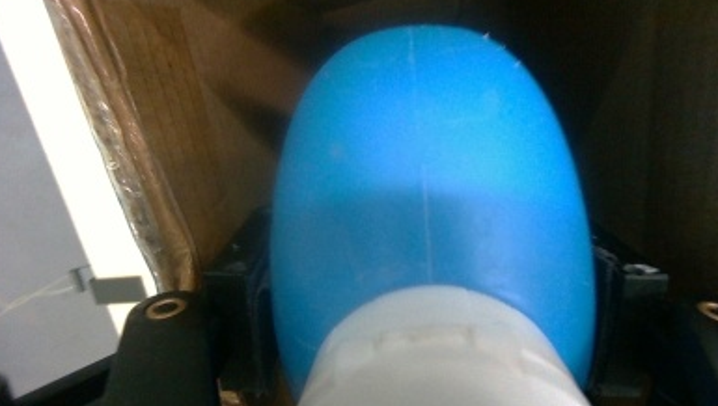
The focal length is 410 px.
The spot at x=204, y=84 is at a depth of 0.090m.
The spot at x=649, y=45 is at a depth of 0.078m.
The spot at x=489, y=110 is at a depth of 0.068m.
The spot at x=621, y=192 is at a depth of 0.078m.
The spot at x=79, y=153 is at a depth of 0.281m.
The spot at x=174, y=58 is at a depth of 0.081m.
